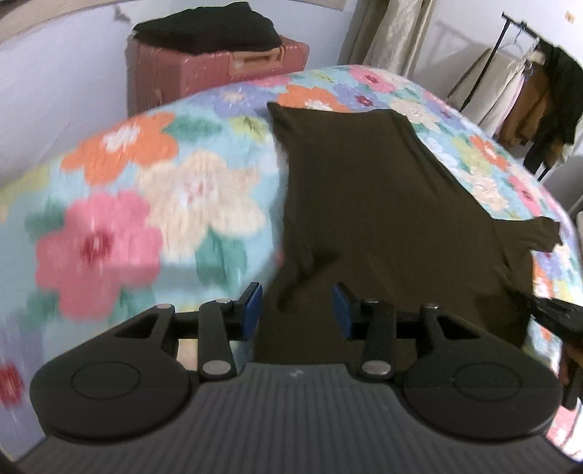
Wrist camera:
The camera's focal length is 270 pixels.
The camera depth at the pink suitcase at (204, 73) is 46 cm.
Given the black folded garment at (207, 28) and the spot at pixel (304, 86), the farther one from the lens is the spot at pixel (304, 86).
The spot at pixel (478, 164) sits 58 cm from the camera.
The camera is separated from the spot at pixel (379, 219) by 33 cm.
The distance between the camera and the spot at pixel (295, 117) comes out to 44 cm.
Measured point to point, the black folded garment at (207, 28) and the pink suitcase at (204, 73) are 11 cm apart.
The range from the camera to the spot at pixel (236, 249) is 28 cm.
